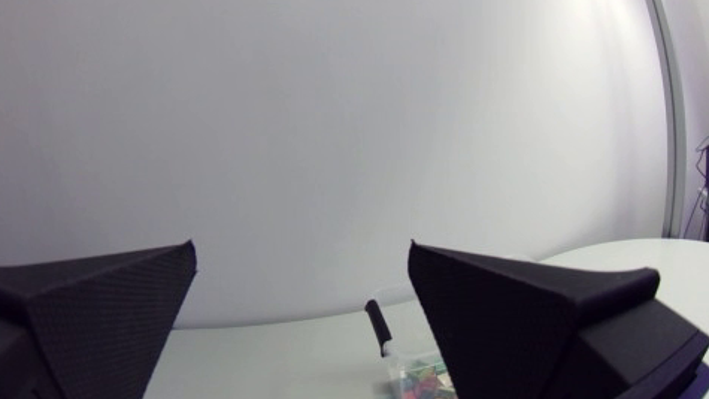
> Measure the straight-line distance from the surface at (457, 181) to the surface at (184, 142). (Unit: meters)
They're about 0.625 meters apart.
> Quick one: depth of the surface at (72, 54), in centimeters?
Estimated at 54.6 centimeters.
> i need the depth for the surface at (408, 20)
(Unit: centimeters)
About 68.1 centimeters from the camera.
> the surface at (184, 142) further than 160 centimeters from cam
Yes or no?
No.
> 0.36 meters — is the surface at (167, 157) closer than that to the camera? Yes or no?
No.
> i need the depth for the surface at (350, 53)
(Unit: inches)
26.6 inches, roughly.
